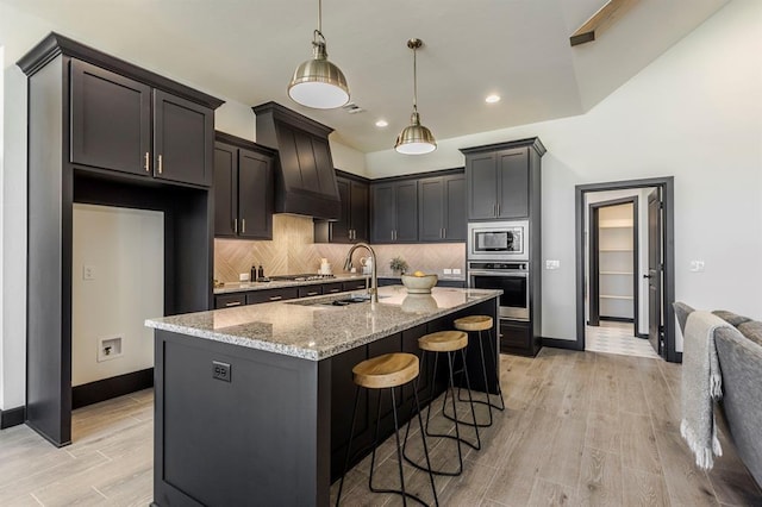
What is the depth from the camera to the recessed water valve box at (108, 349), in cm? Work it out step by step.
Edge pixels: (121, 337), (98, 361)
Real size across the line of sight ≈ 29.2 cm
Apparent size = √((121 − 98)² + (361 − 337)²) = 33 px
Focal length ≈ 380 px
Distance = focal length × real size ÷ apparent size = 380 × 29.2 ÷ 33 = 336.2 cm
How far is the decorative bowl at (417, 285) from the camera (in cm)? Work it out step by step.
Edge pixels: (401, 280), (437, 280)
Real size across the line of sight ≈ 26.0 cm
Apparent size = 437 − 401 = 36 px
Distance = focal length × real size ÷ apparent size = 380 × 26.0 ÷ 36 = 274.4 cm
